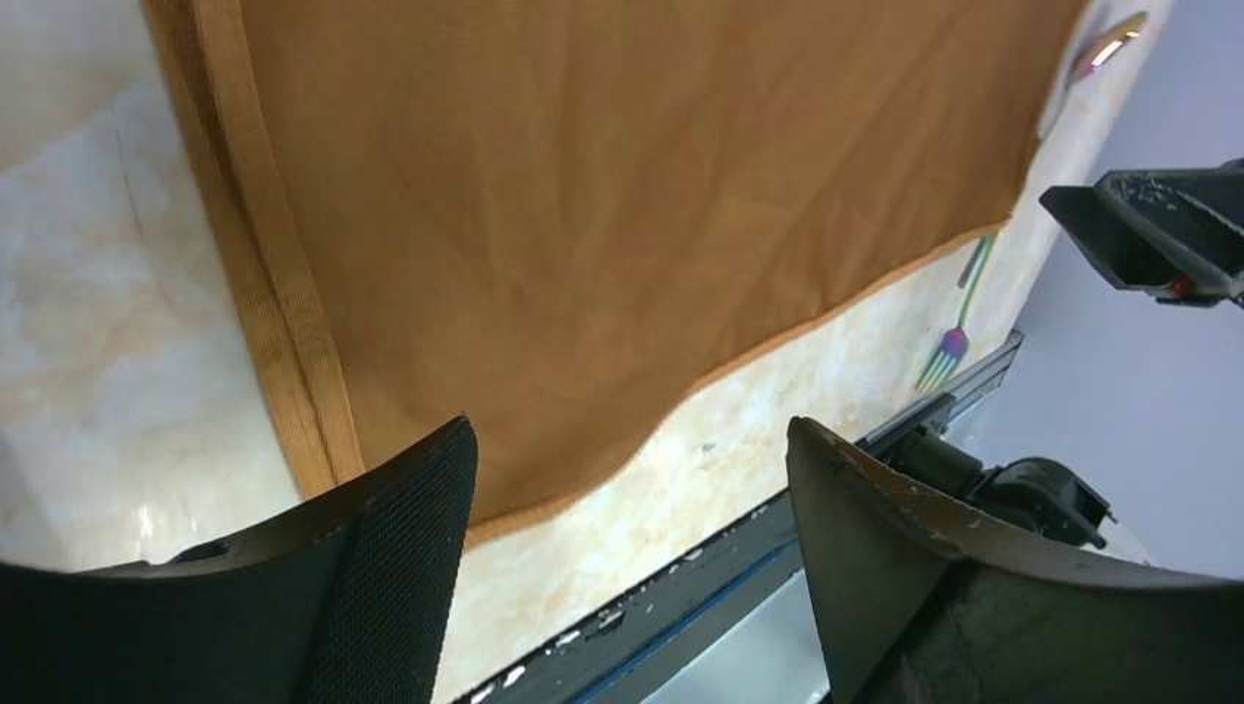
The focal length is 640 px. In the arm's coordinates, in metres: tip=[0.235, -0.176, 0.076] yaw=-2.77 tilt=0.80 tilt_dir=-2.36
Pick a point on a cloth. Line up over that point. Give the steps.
Cloth: at (550, 194)
Spot straight below the gripper: (488, 334)
Offset right in the picture ≈ 0.024 m
Offset up in the picture ≈ 0.038 m
Picture right, in the arm's axes = (cos(yaw), sin(yaw)) = (cos(-2.77), sin(-2.77)) = (-0.932, -0.363)
Picture up, in the arm's axes = (-sin(yaw), cos(yaw)) = (0.363, -0.932)
Move = offset right · picture right + offset up · picture up = 0.024 · (-0.932, -0.363) + 0.038 · (0.363, -0.932) = (-0.009, -0.044) m
Goal = tip + move = (0.235, -0.176) + (-0.009, -0.044) = (0.226, -0.220) m
Length of the move = √((-0.009)² + (-0.044)²) = 0.045 m
Lined up already (within 0.02 m)? 0.045 ≥ 0.02, so no
